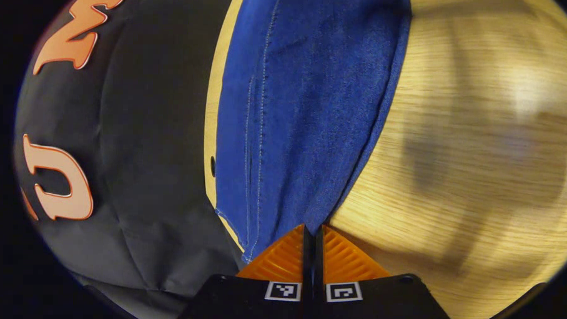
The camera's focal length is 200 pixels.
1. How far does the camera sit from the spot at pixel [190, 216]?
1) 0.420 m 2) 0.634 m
2
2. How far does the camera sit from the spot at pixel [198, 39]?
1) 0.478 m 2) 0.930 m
1
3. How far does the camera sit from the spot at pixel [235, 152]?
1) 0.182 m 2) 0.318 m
2
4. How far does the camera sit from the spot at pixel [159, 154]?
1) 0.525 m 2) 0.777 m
1
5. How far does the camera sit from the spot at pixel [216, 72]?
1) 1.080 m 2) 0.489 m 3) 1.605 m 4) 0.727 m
2
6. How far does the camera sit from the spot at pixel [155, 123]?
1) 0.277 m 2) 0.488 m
2
